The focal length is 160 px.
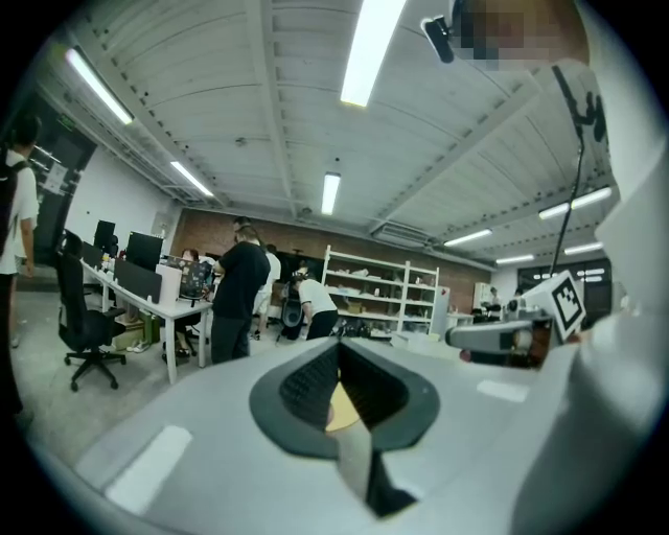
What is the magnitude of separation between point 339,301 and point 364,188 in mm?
2478

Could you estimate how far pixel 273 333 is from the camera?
280.9cm

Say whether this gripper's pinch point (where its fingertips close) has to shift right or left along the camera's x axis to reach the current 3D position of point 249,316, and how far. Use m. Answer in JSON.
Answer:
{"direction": "left", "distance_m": 0.750}

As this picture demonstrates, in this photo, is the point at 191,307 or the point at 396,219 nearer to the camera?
the point at 191,307

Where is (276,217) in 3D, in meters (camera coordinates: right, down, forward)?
(-1.576, -1.118, 3.935)

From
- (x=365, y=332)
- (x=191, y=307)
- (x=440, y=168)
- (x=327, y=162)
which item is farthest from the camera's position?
(x=365, y=332)

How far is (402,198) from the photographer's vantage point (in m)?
2.520

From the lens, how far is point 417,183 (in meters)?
2.086

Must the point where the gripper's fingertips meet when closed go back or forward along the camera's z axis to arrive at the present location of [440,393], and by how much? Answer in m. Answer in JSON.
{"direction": "back", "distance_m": 0.067}

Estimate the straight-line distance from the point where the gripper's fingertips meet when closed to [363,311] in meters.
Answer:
3.624

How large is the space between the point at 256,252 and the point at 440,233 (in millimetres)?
4379

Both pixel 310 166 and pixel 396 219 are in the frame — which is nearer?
pixel 310 166

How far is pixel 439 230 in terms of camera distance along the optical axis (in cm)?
360.8

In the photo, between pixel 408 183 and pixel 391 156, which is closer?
pixel 391 156

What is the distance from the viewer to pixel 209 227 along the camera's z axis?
11.898 feet

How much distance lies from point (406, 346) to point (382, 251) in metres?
2.566

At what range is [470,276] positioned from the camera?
4.856m

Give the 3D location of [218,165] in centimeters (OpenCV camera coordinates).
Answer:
(-214.9, -173.6, 223.5)

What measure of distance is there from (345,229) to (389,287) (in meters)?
2.001

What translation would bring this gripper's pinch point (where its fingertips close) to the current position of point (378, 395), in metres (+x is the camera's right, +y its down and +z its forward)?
(0.014, 0.016, -0.046)

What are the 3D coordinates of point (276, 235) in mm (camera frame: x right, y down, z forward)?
(-1556, -641, 3928)

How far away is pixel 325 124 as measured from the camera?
1.456 metres

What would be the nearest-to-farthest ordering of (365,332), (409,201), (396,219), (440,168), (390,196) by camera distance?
(440,168), (409,201), (390,196), (365,332), (396,219)

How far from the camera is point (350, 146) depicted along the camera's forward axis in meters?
1.752

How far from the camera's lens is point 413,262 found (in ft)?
14.726

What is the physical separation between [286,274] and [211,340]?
252.6 cm

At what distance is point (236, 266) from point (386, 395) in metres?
1.316
